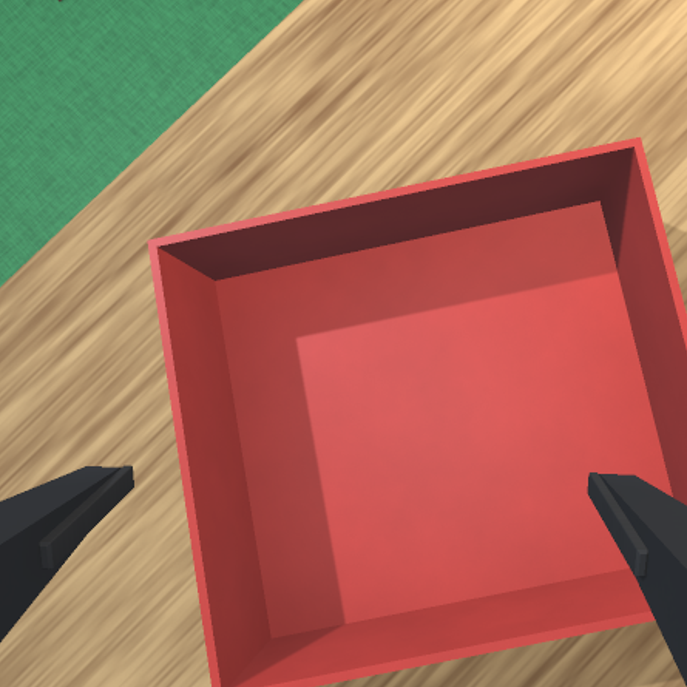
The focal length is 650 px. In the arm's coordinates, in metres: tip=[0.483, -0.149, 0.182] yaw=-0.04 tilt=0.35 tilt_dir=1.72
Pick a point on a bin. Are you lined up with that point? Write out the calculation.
Bin: at (428, 417)
Going straight down, the gripper lands at: (427, 442)
Gap right in the picture ≈ 0.000 m
Gap up in the picture ≈ 0.015 m
Picture right, in the arm's axes = (cos(yaw), sin(yaw)) = (cos(-0.04), sin(-0.04)) = (0.999, -0.040)
Picture up, in the arm's axes = (-sin(yaw), cos(yaw)) = (0.040, 0.999)
Move = gap right × picture right + gap up × picture up = 0.000 × (0.999, -0.040) + 0.015 × (0.040, 0.999) = (0.001, 0.015) m
New position = tip + move = (0.483, -0.149) + (0.001, 0.015) = (0.484, -0.134) m
Distance to move = √(0.001² + 0.015²) = 0.015 m
Lined up (within 0.02 m)? 0.015 < 0.02, so yes
